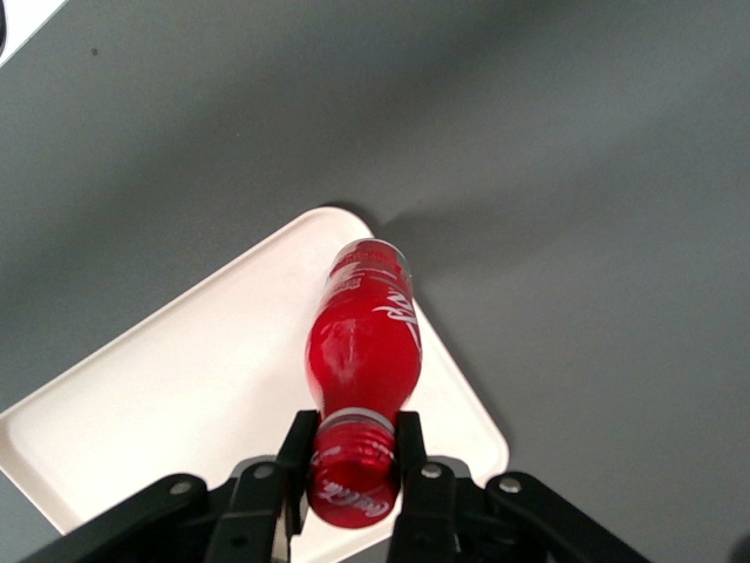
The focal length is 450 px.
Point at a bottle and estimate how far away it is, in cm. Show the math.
Location: (362, 352)
Opposite edges: (308, 384), (416, 384)
Size in the image = 416 - 308 = 108 px
Real size ~ 4.0 cm
Distance = focal length * real size / size in the image = 450 * 4.0 / 108 = 16.7 cm
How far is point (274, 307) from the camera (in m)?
0.340
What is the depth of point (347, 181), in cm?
31.6
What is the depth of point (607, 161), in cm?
30.9
